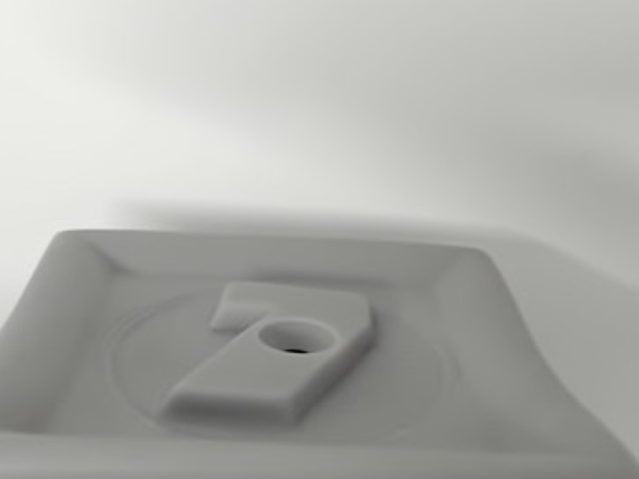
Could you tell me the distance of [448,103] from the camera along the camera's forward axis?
0.412ft

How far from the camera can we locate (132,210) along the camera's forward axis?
0.421 ft

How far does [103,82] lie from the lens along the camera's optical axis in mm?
123

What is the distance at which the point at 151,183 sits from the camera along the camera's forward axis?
0.418 feet

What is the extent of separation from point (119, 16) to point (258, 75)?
0.79 inches

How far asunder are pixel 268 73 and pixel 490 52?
30 millimetres

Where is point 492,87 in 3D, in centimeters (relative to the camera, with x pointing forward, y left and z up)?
(12.5, -2.4, 2.1)

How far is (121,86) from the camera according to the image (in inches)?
4.85

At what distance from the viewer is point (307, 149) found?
127 mm

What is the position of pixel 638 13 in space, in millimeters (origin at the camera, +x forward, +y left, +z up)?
(123, -43, 30)

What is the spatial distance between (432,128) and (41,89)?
5.4cm

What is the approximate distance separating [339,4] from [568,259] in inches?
1.96

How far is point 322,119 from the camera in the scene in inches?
4.95

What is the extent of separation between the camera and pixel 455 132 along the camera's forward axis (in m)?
0.127

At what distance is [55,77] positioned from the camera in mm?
123

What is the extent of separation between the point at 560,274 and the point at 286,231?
1.60 inches

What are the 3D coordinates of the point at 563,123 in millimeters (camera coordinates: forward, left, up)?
(127, -34, 16)
